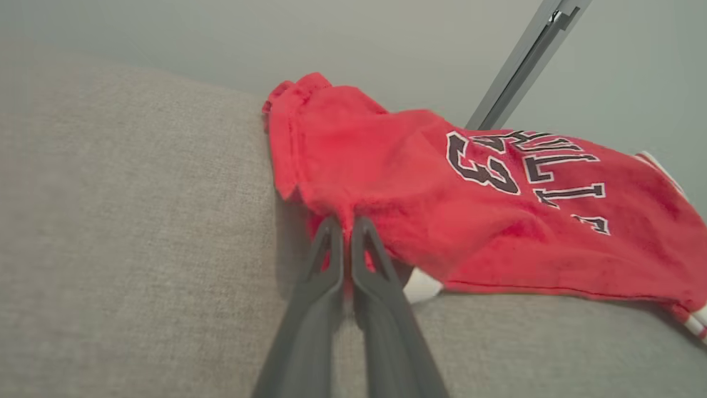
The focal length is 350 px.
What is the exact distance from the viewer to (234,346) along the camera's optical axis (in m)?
0.12

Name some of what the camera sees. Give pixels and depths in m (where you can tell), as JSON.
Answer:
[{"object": "metal frame bar", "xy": [538, 37], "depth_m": 0.539}, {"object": "garment", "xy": [467, 209]}]

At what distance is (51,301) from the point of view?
0.11m

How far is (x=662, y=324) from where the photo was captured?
0.691 ft

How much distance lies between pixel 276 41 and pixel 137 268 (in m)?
0.43

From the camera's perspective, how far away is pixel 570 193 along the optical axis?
0.26m

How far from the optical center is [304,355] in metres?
0.06

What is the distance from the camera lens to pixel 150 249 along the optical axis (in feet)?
0.45

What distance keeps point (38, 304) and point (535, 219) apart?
0.23 metres

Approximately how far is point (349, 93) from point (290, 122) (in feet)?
0.18

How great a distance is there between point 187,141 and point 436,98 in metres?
0.47

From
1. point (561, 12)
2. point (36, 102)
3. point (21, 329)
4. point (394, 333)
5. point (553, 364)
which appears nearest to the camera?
point (394, 333)

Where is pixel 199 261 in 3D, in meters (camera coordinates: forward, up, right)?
(0.140, -0.024, -0.060)

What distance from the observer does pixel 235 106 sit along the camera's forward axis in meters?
0.25

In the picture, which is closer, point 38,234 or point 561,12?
point 38,234

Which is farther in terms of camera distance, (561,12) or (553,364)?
(561,12)

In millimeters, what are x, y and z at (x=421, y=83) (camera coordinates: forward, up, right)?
(556, 185, 109)

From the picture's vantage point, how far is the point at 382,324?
0.229 feet
